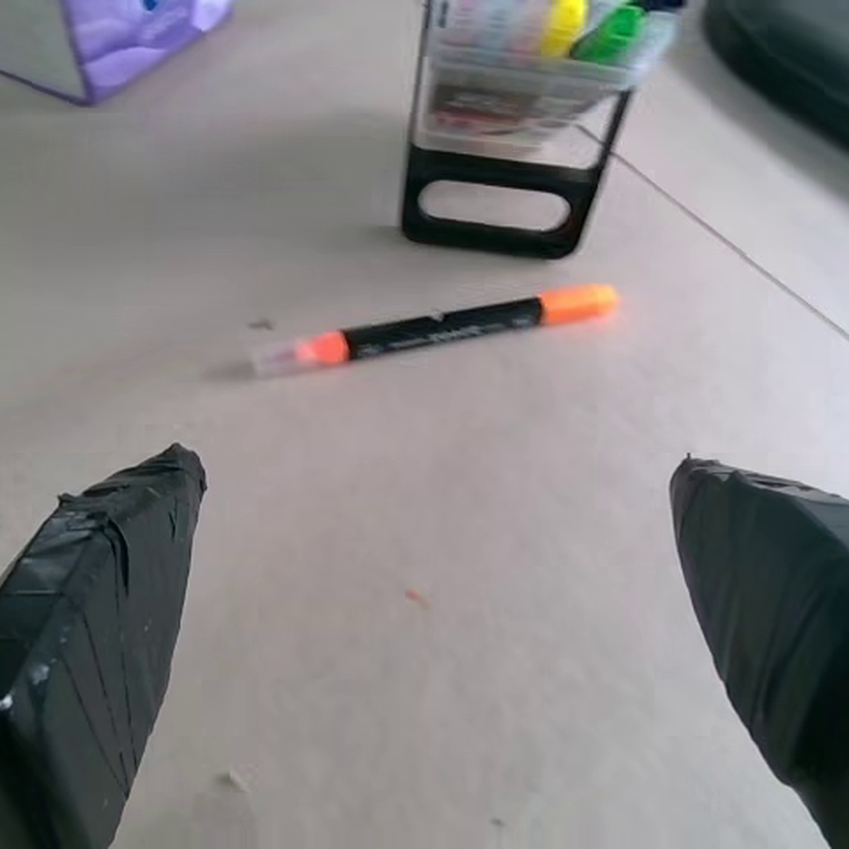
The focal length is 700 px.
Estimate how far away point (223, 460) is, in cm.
23.5
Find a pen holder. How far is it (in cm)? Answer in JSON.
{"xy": [490, 110], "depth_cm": 27.7}
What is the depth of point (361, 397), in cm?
25.4
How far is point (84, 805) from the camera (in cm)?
6.2
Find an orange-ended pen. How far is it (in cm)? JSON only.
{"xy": [566, 305], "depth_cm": 28.2}
